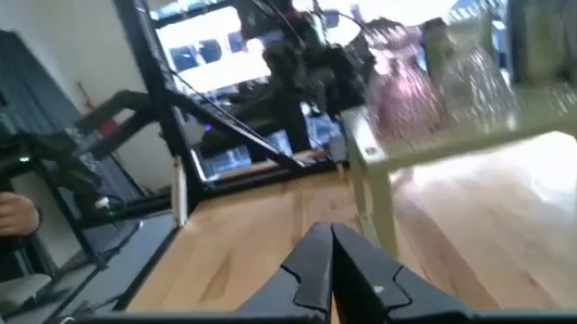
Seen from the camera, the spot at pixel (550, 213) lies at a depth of 39 centimetres.
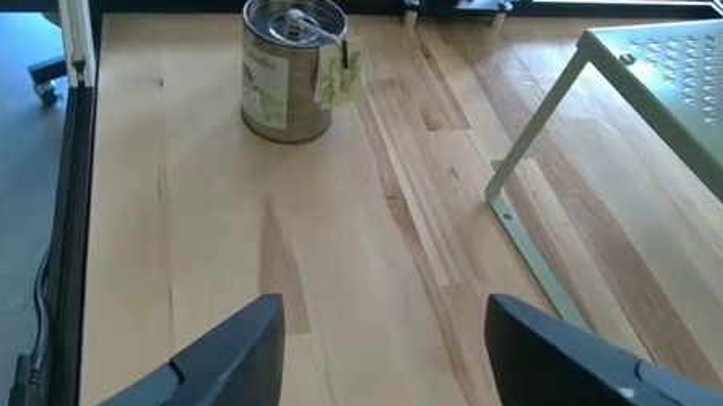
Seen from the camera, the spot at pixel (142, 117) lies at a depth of 42 centimetres.
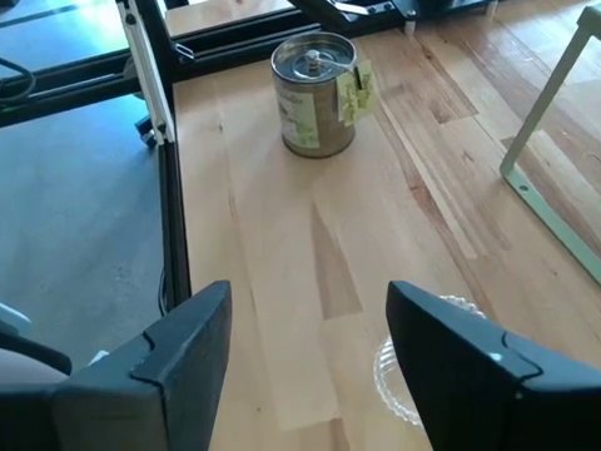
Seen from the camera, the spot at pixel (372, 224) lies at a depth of 37 centimetres.
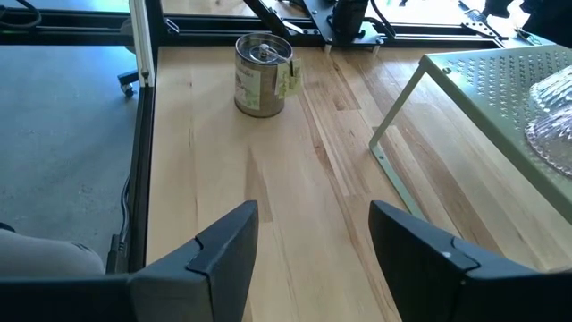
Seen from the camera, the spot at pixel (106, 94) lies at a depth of 152 centimetres.
